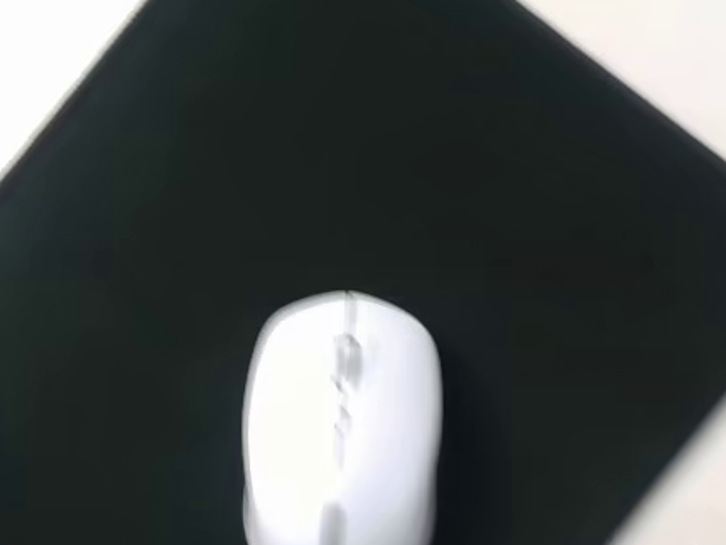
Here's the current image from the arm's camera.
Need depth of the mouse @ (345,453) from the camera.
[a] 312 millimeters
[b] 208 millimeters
a
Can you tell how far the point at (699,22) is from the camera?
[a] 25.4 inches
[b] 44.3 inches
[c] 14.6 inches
c
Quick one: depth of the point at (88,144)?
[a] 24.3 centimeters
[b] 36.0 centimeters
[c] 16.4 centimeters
b
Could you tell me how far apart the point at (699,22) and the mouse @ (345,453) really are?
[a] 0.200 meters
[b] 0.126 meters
a
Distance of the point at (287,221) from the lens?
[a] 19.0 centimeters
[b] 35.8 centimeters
b
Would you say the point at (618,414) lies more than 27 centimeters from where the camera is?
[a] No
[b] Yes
b
